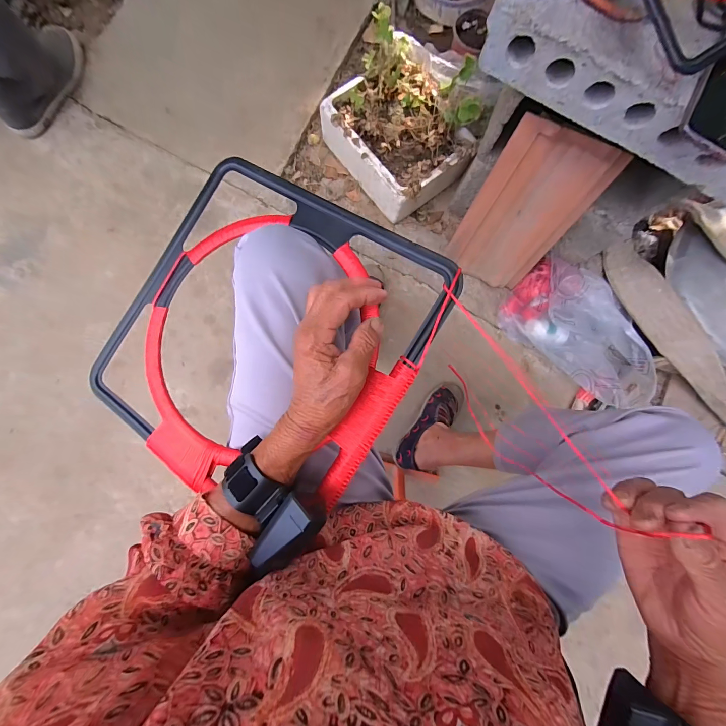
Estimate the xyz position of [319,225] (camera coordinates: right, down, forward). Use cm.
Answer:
(-4.6, -14.8, 34.5)

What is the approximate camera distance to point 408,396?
0.779m

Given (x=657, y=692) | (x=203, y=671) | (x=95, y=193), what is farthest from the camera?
(x=95, y=193)

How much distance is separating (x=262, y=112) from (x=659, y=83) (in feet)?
2.659

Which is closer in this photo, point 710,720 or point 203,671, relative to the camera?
point 203,671

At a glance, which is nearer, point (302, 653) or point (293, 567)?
point (302, 653)

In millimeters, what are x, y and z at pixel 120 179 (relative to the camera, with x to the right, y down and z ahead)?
(-579, -438, 766)

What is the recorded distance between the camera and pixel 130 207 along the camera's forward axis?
0.765m

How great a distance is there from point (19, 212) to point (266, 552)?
3.223 ft

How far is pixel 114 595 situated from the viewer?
239 millimetres

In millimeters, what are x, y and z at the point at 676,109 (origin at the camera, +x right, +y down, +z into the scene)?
(421, -340, 430)

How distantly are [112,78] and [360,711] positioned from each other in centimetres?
120.3

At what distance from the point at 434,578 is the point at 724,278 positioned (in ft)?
3.254

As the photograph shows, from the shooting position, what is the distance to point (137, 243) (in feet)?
2.504

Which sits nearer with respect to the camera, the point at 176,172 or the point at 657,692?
the point at 657,692

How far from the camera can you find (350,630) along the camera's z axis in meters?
0.215

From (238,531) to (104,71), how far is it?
43.45 inches

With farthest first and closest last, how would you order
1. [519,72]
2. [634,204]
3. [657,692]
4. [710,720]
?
[634,204]
[519,72]
[657,692]
[710,720]

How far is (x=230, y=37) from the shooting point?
822 millimetres

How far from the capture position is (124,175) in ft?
2.518

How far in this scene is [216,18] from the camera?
81.8cm

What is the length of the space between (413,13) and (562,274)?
832 millimetres

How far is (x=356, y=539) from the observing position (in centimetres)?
29.6
